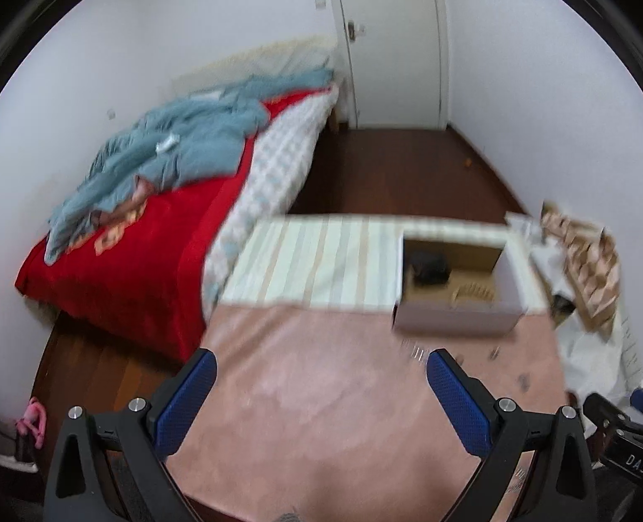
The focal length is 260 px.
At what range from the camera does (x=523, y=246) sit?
1.342ft

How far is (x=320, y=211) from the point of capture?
4.290ft

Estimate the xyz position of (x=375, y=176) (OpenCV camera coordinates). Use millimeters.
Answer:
(331, -518, 1490)

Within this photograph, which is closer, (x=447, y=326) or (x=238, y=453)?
(x=238, y=453)

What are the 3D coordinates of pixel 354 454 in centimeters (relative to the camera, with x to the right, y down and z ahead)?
(3.8, 22.3, 23.3)

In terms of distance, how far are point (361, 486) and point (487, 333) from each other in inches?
10.44

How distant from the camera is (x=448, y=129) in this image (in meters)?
2.009

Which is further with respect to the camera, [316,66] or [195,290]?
[316,66]

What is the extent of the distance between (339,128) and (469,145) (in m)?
1.191

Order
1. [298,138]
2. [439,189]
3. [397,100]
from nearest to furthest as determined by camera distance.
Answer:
[298,138] < [439,189] < [397,100]

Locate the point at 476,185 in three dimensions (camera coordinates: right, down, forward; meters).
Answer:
(0.972, -0.489, 1.347)

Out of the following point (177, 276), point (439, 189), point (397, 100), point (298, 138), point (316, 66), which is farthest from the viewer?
point (397, 100)

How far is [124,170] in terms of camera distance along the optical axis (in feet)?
2.327

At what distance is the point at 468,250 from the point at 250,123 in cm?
80.5

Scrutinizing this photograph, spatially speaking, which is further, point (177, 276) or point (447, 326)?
point (177, 276)

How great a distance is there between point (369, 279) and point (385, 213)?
90.5cm

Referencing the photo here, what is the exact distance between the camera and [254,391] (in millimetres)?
301

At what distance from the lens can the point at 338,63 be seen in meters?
1.650

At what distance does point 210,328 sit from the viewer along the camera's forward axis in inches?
14.90

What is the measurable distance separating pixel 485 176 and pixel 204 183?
65.59 inches

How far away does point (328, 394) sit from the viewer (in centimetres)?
29.0

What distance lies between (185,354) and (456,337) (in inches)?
22.12

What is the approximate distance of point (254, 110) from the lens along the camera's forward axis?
86.5cm
